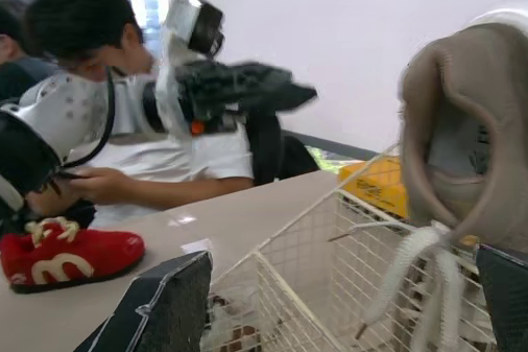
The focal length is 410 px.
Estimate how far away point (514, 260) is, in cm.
8.4
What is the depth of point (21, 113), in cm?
31.3
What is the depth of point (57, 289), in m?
0.49
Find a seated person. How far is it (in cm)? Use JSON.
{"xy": [91, 60], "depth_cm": 89.6}
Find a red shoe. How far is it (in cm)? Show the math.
Pixel: (64, 253)
Opposite edges: (67, 221), (78, 284)
Span in pixels = √((78 - 67)² + (284 - 221)²) = 64 px
True span ≈ 8.1 cm
Distance = focal length · true span / span in pixels = 410 · 8.1 / 64 = 51.9 cm
